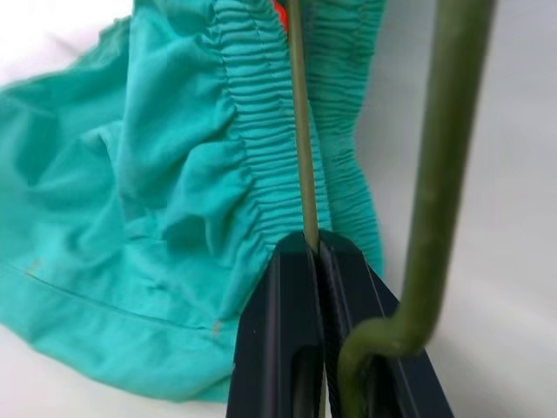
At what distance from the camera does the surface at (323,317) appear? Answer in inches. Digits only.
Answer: 2.8
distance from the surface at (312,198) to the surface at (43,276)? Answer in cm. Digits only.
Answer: 13.2
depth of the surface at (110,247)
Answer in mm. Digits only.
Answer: 145
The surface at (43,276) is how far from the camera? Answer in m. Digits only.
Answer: 0.150
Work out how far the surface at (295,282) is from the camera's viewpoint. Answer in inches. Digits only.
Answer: 2.6
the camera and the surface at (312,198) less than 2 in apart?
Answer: no
